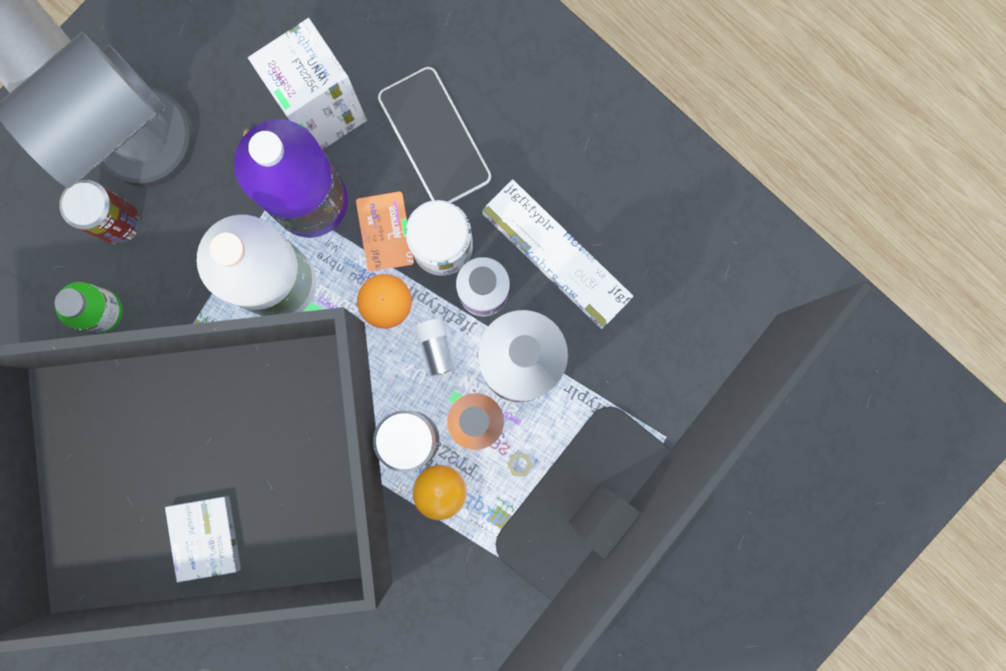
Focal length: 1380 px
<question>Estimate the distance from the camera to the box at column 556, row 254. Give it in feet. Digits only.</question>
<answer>5.1</answer>
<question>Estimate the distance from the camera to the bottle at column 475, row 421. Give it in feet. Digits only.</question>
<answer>4.4</answer>
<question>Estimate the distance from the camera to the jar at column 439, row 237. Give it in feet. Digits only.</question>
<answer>4.8</answer>
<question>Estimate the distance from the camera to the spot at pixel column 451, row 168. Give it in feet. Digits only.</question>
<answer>5.2</answer>
